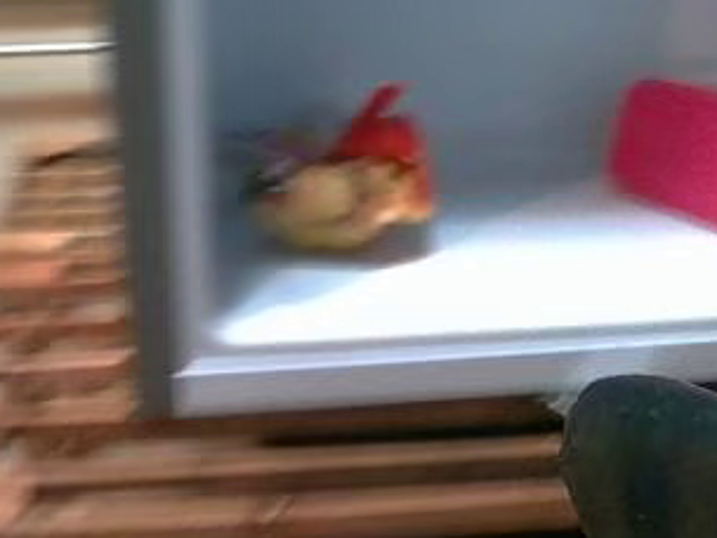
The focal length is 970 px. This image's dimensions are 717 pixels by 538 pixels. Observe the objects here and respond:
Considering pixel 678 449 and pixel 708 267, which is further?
pixel 708 267

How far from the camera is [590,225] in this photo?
0.53 m

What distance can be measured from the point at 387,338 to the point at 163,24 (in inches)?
6.48

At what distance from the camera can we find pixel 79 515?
0.35 metres

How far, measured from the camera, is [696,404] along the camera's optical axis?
0.09 m

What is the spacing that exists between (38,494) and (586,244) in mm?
299

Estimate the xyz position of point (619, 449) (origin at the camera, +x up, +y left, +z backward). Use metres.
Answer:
(-0.017, -0.025, -0.095)

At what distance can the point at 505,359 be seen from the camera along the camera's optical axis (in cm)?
42.8

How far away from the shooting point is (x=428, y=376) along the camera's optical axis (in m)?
0.42

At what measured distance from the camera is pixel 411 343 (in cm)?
42.2

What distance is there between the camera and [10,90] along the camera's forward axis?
29.69 inches

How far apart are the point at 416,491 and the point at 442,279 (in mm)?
117

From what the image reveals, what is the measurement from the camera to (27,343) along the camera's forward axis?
0.47 m

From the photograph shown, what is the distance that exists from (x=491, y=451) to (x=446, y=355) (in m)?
0.04

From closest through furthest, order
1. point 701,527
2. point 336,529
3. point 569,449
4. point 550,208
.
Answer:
point 701,527, point 569,449, point 336,529, point 550,208

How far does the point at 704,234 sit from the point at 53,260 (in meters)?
0.36

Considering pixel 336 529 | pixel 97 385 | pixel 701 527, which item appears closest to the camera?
pixel 701 527

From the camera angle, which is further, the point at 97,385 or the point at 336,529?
the point at 97,385

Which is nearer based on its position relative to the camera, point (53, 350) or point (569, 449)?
point (569, 449)

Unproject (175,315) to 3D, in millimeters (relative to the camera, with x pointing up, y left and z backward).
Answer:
(-19, 75, -386)

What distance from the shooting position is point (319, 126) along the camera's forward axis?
0.54 metres

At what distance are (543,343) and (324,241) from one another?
4.33 inches

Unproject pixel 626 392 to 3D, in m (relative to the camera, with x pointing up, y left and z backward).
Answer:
(-0.012, -0.026, -0.097)
